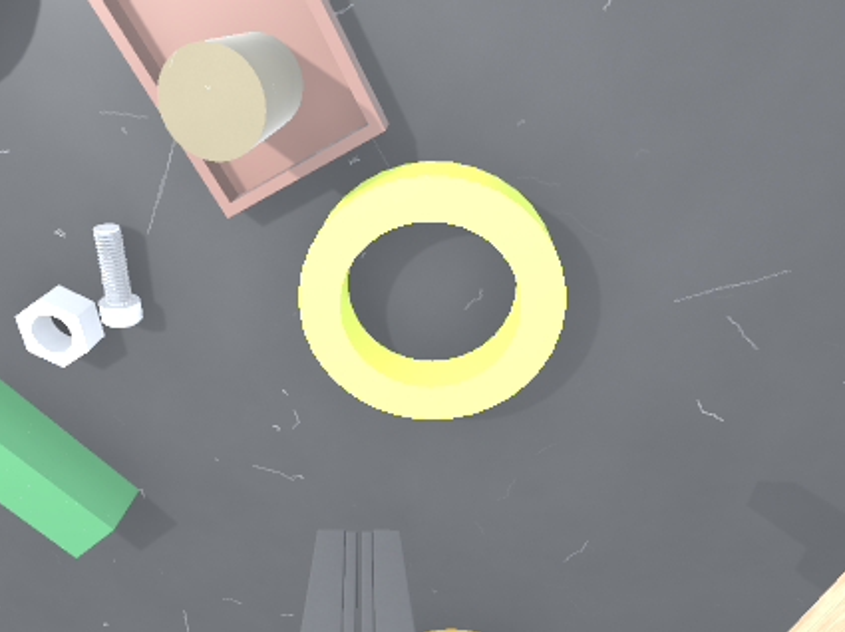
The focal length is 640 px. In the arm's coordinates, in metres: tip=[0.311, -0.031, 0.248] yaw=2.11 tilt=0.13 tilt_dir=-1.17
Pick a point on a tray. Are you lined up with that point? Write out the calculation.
Tray: at (319, 54)
Where the gripper would land: (415, 235)
Gap right in the picture ~ -0.039 m
Gap up in the picture ~ 0.070 m
Picture right, in the arm's axes = (cos(yaw), sin(yaw)) = (cos(2.11), sin(2.11)) = (-0.513, 0.858)
Picture up, in the arm's axes = (-sin(yaw), cos(yaw)) = (-0.858, -0.513)
Move = gap right * picture right + gap up * picture up = -0.039 * (-0.513, 0.858) + 0.070 * (-0.858, -0.513) = (-0.040, -0.069) m
Goal = tip + move = (0.311, -0.031) + (-0.040, -0.069) = (0.271, -0.100) m
Distance to move = sqrt((-0.040)**2 + (-0.069)**2) = 0.080 m
Lined up (within 0.02 m)? 0.080 >= 0.02, so no
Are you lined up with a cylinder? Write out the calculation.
Cylinder: at (229, 94)
Where the gripper would land: (415, 235)
Gap right in the picture ~ -0.057 m
Gap up in the picture ~ 0.062 m
Picture right, in the arm's axes = (cos(yaw), sin(yaw)) = (cos(2.11), sin(2.11)) = (-0.513, 0.858)
Picture up, in the arm's axes = (-sin(yaw), cos(yaw)) = (-0.858, -0.513)
Move = gap right * picture right + gap up * picture up = -0.057 * (-0.513, 0.858) + 0.062 * (-0.858, -0.513) = (-0.024, -0.081) m
Goal = tip + move = (0.311, -0.031) + (-0.024, -0.081) = (0.287, -0.112) m
Distance to move = sqrt((-0.024)**2 + (-0.081)**2) = 0.084 m
Lined up (within 0.02 m)? 0.084 >= 0.02, so no
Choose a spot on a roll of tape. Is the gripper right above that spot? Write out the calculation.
Roll of tape: at (452, 376)
Where the gripper would land: (415, 235)
Gap right in the picture ~ 0.021 m
Gap up in the picture ~ -0.060 m
Picture right, in the arm's axes = (cos(yaw), sin(yaw)) = (cos(2.11), sin(2.11)) = (-0.513, 0.858)
Picture up, in the arm's axes = (-sin(yaw), cos(yaw)) = (-0.858, -0.513)
Move = gap right * picture right + gap up * picture up = 0.021 * (-0.513, 0.858) + (-0.060) * (-0.858, -0.513) = (0.041, 0.049) m
Goal = tip + move = (0.311, -0.031) + (0.041, 0.049) = (0.352, 0.018) m
Distance to move = sqrt(0.041**2 + 0.049**2) = 0.064 m
Lined up (within 0.02 m)? 0.064 >= 0.02, so no
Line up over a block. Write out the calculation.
Block: at (32, 468)
Where the gripper would land: (415, 235)
Gap right in the picture ~ -0.191 m
Gap up in the picture ~ -0.123 m
Picture right, in the arm's axes = (cos(yaw), sin(yaw)) = (cos(2.11), sin(2.11)) = (-0.513, 0.858)
Picture up, in the arm's axes = (-sin(yaw), cos(yaw)) = (-0.858, -0.513)
Move = gap right * picture right + gap up * picture up = -0.191 * (-0.513, 0.858) + (-0.123) * (-0.858, -0.513) = (0.204, -0.101) m
Goal = tip + move = (0.311, -0.031) + (0.204, -0.101) = (0.515, -0.132) m
Distance to move = sqrt(0.204**2 + (-0.101)**2) = 0.228 m
Lined up before moving (within 0.02 m)? 0.228 >= 0.02, so no
